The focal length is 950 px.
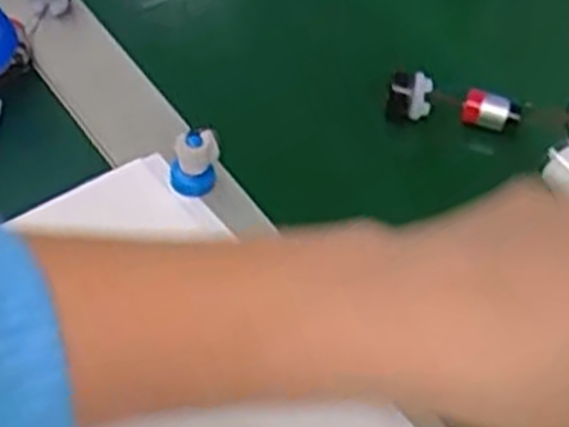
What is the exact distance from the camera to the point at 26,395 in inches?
9.17

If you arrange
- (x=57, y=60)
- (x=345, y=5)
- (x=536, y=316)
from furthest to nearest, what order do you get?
(x=345, y=5) → (x=57, y=60) → (x=536, y=316)

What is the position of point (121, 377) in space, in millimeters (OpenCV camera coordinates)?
(-44, 44, 251)

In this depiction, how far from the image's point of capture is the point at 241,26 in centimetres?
84.6

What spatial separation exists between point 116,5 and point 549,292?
64.2 cm

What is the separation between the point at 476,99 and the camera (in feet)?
1.467

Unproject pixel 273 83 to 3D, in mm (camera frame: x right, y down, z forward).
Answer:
(-10, -118, 880)

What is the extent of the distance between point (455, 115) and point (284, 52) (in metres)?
0.426

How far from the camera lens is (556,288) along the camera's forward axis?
247 mm

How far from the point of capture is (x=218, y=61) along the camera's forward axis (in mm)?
857

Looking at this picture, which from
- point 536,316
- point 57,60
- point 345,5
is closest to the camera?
point 536,316

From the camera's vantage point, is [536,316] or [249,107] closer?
[536,316]

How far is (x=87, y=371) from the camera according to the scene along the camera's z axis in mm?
251

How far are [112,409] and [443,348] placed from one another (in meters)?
0.090

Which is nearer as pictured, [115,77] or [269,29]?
[115,77]

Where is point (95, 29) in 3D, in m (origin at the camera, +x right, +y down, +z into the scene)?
(-0.092, -0.089, 0.472)

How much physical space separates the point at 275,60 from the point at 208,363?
2.104 feet

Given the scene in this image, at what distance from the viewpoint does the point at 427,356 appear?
0.246 metres

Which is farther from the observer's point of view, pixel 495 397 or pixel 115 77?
pixel 115 77

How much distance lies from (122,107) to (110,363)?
237mm

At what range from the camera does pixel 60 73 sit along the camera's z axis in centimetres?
45.9

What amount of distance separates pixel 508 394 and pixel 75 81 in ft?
0.942

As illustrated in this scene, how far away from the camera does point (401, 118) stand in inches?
17.77
